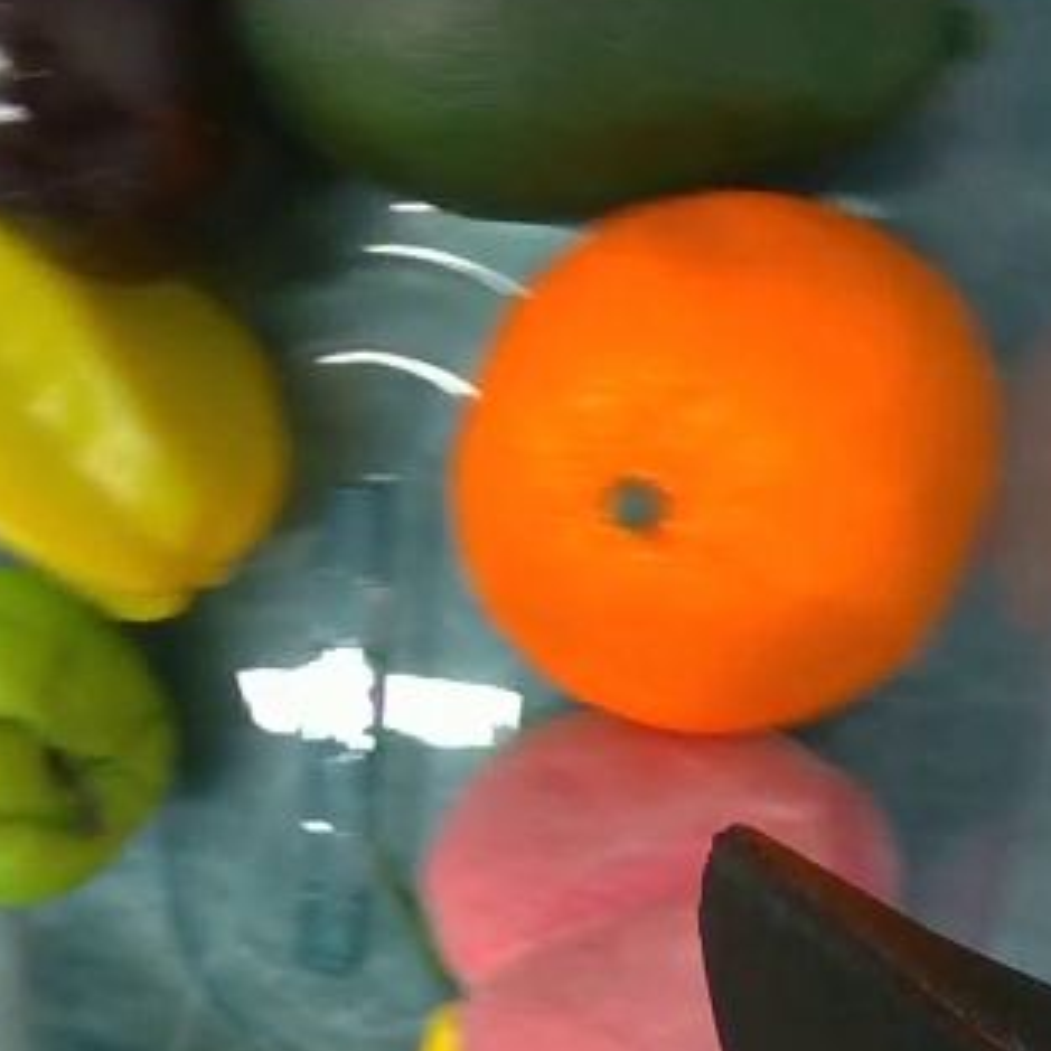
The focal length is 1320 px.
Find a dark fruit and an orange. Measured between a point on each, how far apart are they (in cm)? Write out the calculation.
Dark fruit: at (62, 31), depth: about 19.3 cm
Orange: at (720, 485), depth: about 16.2 cm
Difference in the image plane: about 11.4 cm
Depth difference = 19.3 - 16.2 = 3.1 cm
Total distance = sqrt(difference in the image plane^2 + depth difference^2) = sqrt(11.4^2 + 3.1^2) = 11.8 cm
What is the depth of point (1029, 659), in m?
0.218
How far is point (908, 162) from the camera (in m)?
0.205
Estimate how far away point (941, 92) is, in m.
0.201
